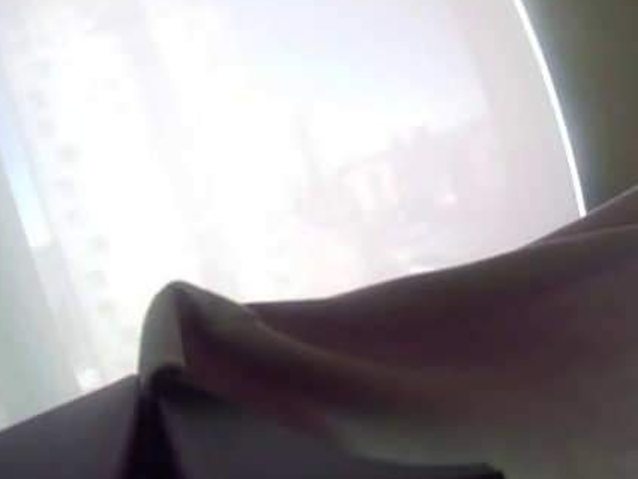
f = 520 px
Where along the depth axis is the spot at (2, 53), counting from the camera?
Roughly 71.9 cm
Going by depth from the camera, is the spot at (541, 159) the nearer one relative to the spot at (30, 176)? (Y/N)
N
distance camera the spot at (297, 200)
Roughly 93.5 cm
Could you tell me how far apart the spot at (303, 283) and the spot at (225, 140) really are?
Roughly 28.8 cm
